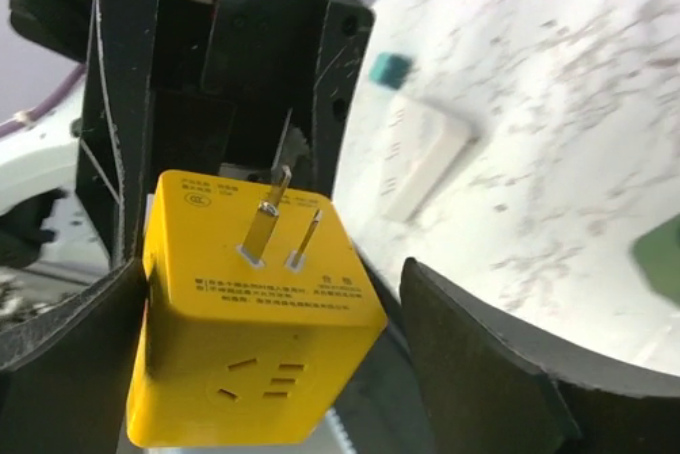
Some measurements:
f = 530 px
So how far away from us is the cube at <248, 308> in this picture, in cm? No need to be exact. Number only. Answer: 13
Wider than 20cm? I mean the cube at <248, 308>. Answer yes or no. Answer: no
